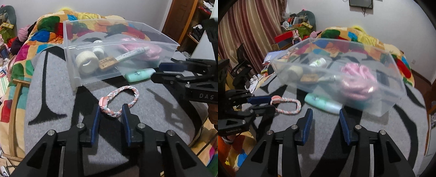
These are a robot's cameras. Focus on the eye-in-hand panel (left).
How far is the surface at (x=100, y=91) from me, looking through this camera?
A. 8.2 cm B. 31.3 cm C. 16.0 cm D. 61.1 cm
C
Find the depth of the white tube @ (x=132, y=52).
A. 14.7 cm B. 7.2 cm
A
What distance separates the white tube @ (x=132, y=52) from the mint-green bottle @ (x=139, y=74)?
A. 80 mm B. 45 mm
B
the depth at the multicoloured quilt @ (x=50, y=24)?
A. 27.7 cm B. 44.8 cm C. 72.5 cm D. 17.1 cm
B
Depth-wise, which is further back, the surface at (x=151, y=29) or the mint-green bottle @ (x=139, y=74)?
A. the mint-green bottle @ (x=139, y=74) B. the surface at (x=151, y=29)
B
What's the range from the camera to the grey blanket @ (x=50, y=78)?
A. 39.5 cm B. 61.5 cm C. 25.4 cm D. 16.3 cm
D
